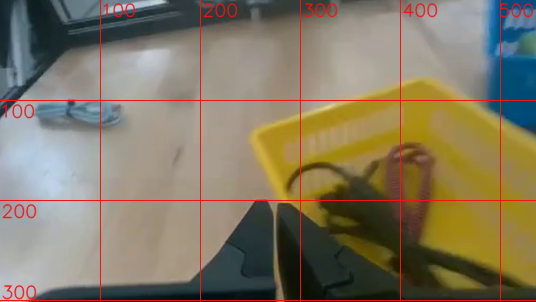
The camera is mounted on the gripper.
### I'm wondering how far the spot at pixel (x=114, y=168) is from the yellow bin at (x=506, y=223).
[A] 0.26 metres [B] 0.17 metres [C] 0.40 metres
[A]

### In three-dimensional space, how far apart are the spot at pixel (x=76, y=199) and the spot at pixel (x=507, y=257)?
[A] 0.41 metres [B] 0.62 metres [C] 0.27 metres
[C]

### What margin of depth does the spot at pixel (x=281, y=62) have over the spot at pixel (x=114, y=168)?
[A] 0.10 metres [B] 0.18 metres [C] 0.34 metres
[A]

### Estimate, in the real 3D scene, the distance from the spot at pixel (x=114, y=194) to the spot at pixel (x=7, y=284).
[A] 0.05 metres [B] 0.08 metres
[B]

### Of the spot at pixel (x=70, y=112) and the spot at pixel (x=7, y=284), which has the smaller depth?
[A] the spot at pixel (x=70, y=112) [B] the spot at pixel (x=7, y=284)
[B]

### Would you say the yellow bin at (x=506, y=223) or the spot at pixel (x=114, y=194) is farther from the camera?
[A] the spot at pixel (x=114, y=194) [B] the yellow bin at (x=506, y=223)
[A]

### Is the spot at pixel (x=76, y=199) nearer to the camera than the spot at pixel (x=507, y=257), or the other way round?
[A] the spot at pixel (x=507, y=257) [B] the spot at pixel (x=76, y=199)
[A]

